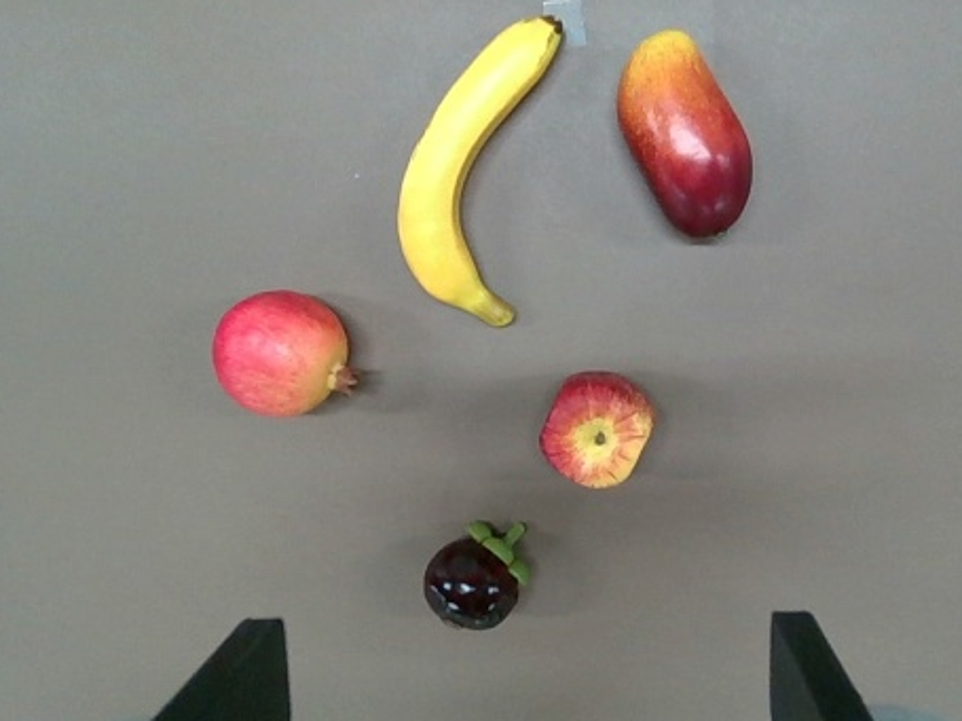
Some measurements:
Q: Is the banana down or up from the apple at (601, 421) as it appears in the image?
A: up
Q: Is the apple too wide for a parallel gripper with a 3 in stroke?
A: no
